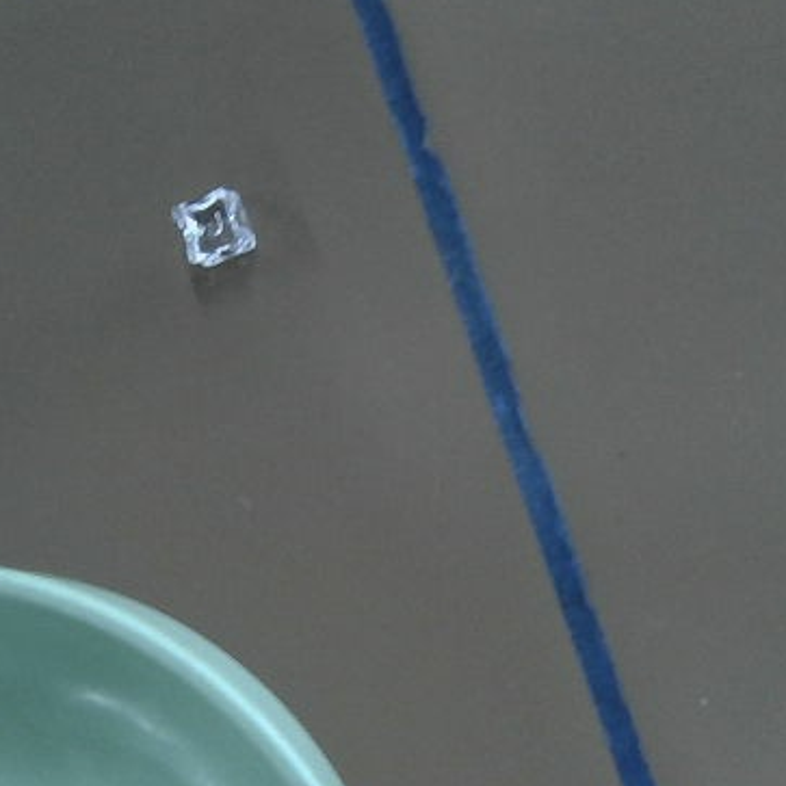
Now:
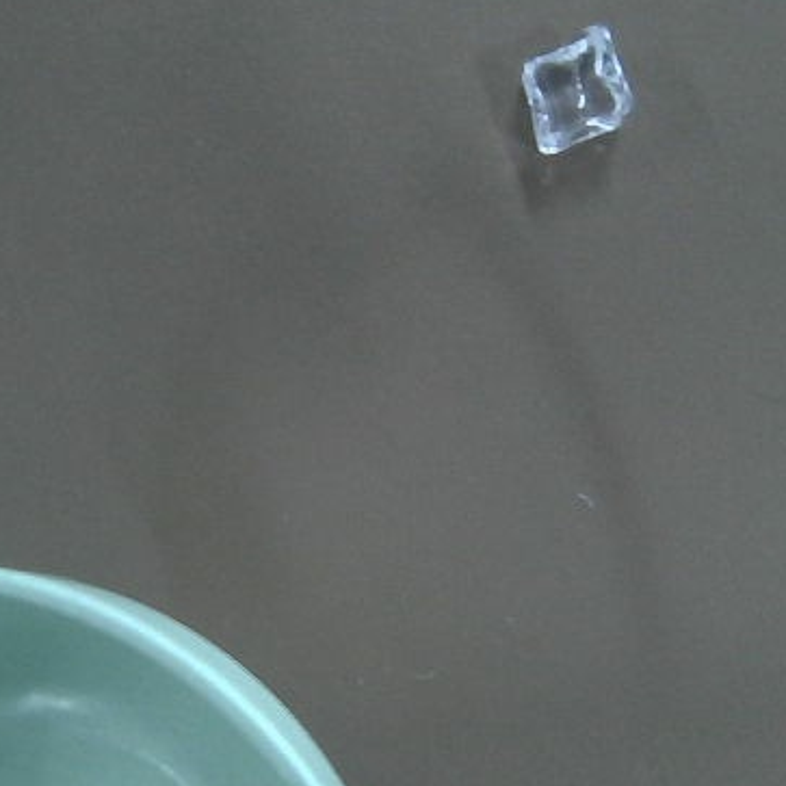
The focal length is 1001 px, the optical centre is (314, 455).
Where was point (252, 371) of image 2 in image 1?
[20, 413]
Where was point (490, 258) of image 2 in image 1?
[174, 338]
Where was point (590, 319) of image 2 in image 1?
[242, 381]
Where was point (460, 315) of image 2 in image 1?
[155, 376]
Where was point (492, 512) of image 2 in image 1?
[183, 513]
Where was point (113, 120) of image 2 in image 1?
out of view
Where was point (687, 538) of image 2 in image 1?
[314, 533]
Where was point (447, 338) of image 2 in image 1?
[147, 392]
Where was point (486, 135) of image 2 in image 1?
[167, 253]
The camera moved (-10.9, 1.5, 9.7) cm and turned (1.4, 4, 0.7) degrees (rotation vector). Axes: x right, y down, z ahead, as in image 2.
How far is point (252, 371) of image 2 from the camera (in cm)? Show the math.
In image 1: (20, 413)
Lens distortion: small
With the camera's turn undone = (20, 413) rotated by (-1.4, -4, -0.7) degrees = (-58, 441)
Shift in x = -58 − 252 = -310 px
Pixels from centre = -58 − 314 = -372 px
Depth = (focal length × move right − pixels from centre × move ahead) ÷ shift = (1001 × (-10.9) − (-372) × 9.7) ÷ (-310) = (-10910.9 − (-3608.4)) ÷ (-310) = -7302.5 ÷ (-310) = 23.6 cm
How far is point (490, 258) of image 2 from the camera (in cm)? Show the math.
In image 1: (174, 338)
Lens distortion: small
With the camera's turn undone = (174, 338) rotated by (-1.4, -4, -0.7) degrees = (101, 364)
Shift in x = 101 − 490 = -389 px
Pixels from centre = 101 − 314 = -213 px
Depth = (focal length × move right − pixels from centre × move ahead) ÷ shift = (1001 × (-10.9) − (-213) × 9.7) ÷ (-389) = (-10910.9 − (-2066.1)) ÷ (-389) = -8844.8 ÷ (-389) = 22.7 cm
